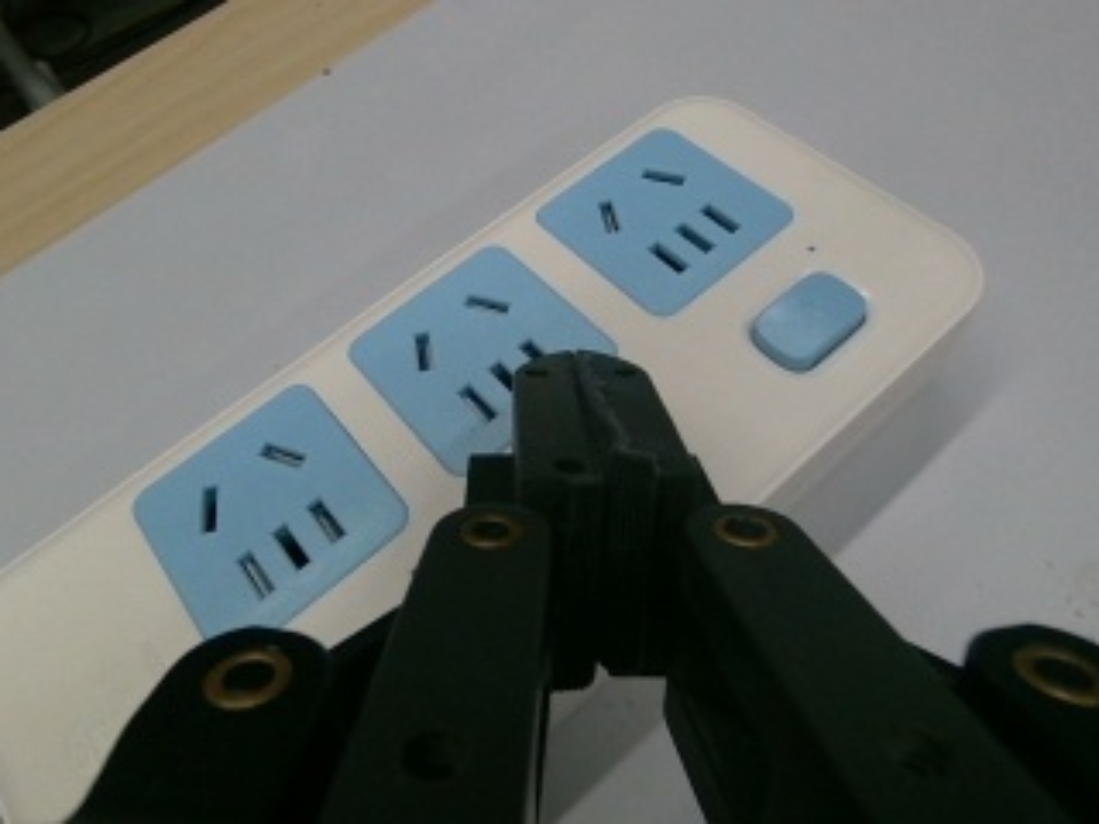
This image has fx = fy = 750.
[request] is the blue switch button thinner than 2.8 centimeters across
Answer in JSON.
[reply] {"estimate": true}
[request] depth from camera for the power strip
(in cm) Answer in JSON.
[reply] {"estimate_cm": 12.8}
